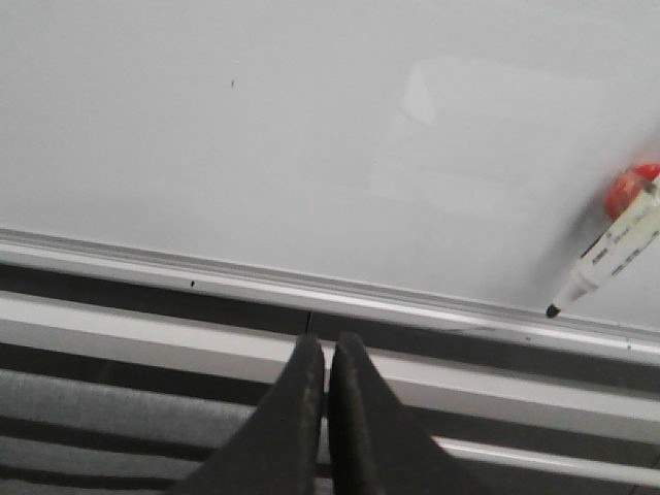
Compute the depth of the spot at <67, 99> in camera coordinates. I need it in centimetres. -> 21.5
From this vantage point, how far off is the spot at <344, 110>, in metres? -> 0.209
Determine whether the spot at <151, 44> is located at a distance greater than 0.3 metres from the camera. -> No.
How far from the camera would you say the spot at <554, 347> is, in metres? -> 0.255
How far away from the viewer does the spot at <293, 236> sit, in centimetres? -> 24.2
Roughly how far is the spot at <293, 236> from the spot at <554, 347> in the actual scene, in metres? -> 0.141
